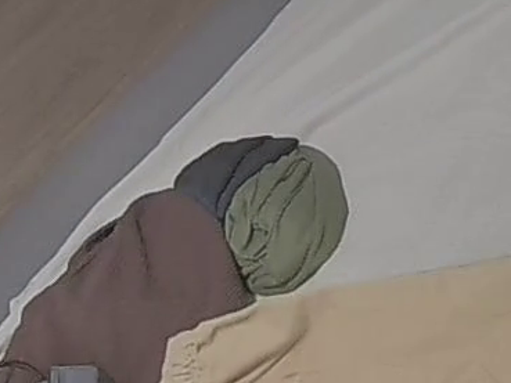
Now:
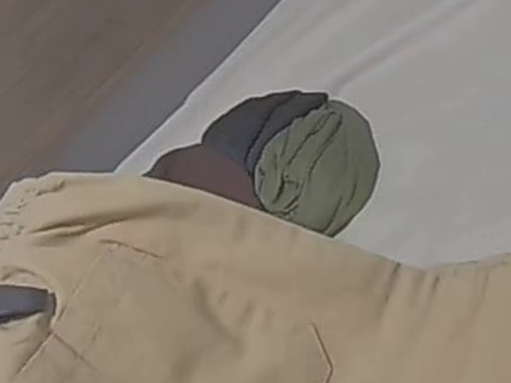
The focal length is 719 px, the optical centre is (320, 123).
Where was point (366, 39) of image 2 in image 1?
[337, 83]
